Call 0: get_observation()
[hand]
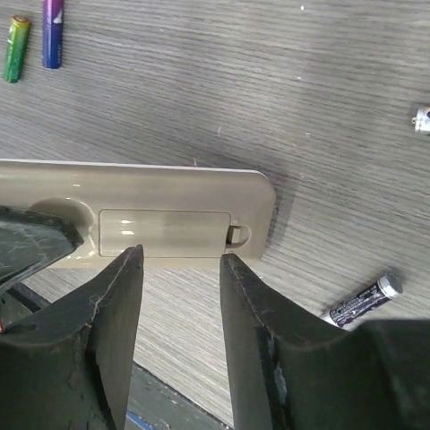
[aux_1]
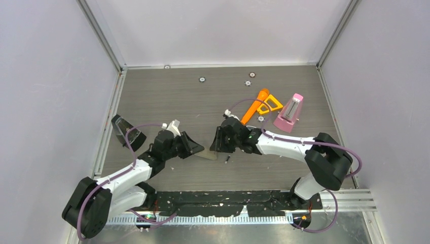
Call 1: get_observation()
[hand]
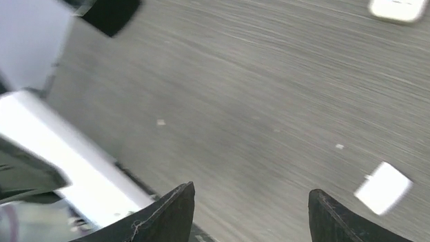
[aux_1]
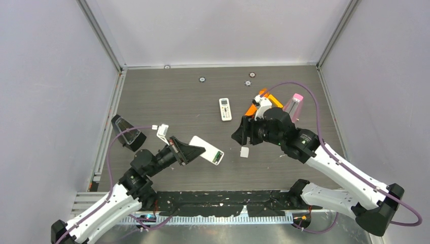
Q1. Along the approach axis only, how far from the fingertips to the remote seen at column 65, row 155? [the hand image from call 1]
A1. ~3.9 centimeters

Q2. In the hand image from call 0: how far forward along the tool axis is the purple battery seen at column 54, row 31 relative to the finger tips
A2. ~14.0 centimeters

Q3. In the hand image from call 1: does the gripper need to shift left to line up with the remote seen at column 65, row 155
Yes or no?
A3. yes

